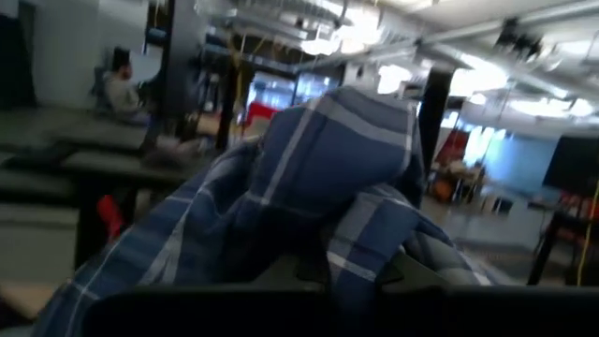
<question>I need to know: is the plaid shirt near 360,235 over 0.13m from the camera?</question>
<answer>no</answer>
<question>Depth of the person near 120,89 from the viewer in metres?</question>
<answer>About 4.4m.</answer>
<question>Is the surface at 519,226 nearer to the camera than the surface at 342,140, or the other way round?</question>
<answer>The surface at 342,140 is closer to the camera.</answer>
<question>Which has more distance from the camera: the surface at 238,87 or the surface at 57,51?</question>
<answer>That's the surface at 57,51.</answer>
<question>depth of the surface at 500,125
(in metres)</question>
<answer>About 4.4m.</answer>
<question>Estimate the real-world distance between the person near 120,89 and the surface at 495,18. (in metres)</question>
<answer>I get 5.0m.</answer>
